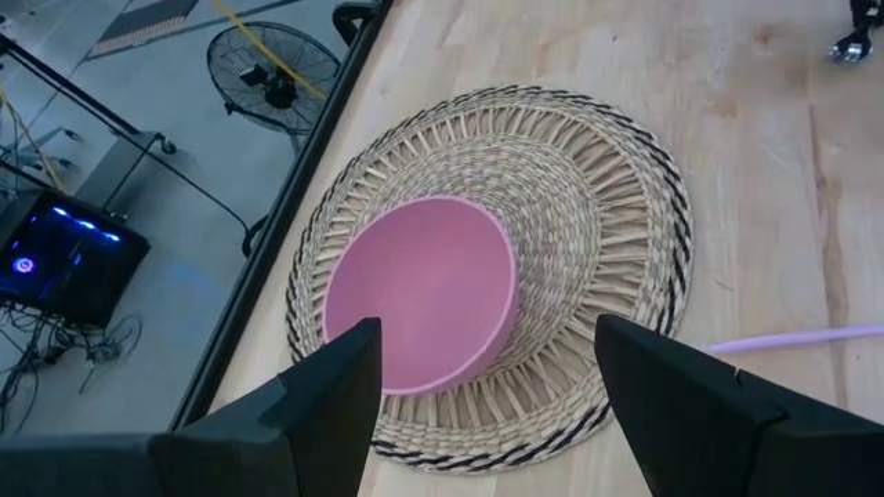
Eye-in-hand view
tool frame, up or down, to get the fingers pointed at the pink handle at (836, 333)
It's down.
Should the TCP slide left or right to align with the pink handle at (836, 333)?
From what I can see, right.
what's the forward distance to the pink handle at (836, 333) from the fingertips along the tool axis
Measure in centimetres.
The pink handle at (836, 333): 13.9 centimetres.
